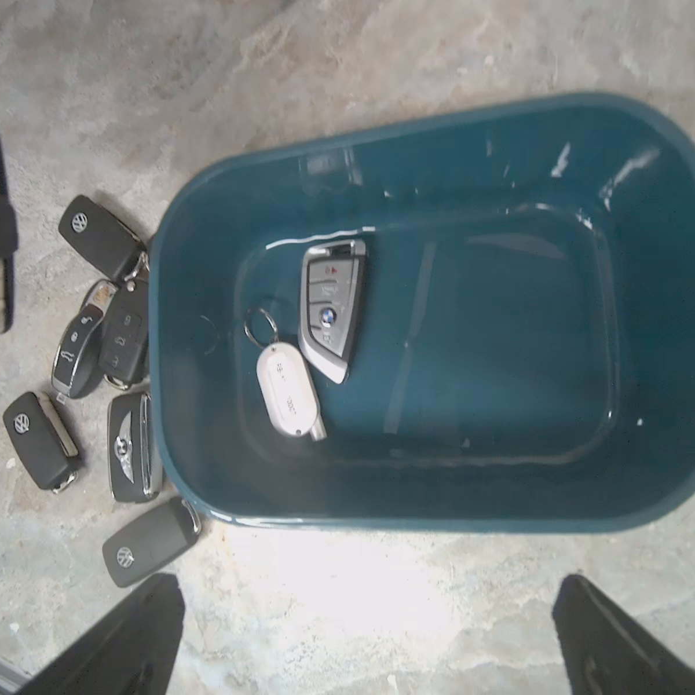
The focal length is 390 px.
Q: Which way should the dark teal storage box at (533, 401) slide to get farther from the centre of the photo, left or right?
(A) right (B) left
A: A
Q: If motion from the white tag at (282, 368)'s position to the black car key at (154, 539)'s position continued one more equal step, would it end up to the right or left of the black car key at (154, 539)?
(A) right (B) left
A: B
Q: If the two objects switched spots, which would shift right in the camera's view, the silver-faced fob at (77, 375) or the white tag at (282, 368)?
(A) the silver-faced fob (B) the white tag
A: A
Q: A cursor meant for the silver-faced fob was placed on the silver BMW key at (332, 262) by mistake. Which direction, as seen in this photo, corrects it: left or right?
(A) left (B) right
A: A
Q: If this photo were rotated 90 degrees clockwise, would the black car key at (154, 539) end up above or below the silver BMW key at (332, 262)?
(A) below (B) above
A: B
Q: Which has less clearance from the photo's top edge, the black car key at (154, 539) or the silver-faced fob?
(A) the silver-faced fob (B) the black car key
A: A
